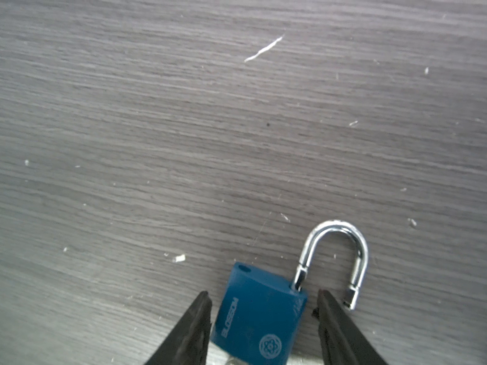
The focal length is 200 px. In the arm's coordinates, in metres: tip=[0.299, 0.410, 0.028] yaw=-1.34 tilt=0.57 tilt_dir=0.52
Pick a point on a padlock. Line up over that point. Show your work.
Padlock: pixel (264, 300)
Where the gripper would land: (262, 301)
Error right in the image ≈ 0.001 m
Error up in the image ≈ 0.002 m
Image right, in the arm's axes = (cos(yaw), sin(yaw)) = (cos(-1.34), sin(-1.34)) = (0.229, -0.973)
Image up, in the arm's axes = (-sin(yaw), cos(yaw)) = (0.973, 0.229)
Move = error right × image right + error up × image up = 0.001 × (0.229, -0.973) + 0.002 × (0.973, 0.229) = (0.002, -0.001) m
Goal = tip + move = (0.299, 0.410) + (0.002, -0.001) = (0.301, 0.409) m
Length of the move = √(0.002² + (-0.001)²) = 0.002 m
Lined up already (within 0.02 m)? 0.002 < 0.02, so yes
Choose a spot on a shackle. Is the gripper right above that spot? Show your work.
Shackle: pixel (331, 226)
Where the gripper would land: (262, 301)
Error right in the image ≈ 0.033 m
Error up in the image ≈ 0.031 m
Image right, in the arm's axes = (cos(yaw), sin(yaw)) = (cos(-1.34), sin(-1.34)) = (0.229, -0.973)
Image up, in the arm's axes = (-sin(yaw), cos(yaw)) = (0.973, 0.229)
Move = error right × image right + error up × image up = 0.033 × (0.229, -0.973) + 0.031 × (0.973, 0.229) = (0.038, -0.025) m
Goal = tip + move = (0.299, 0.410) + (0.038, -0.025) = (0.337, 0.385) m
Length of the move = √(0.038² + (-0.025)²) = 0.045 m
Lined up (within 0.02 m)? 0.045 ≥ 0.02, so no
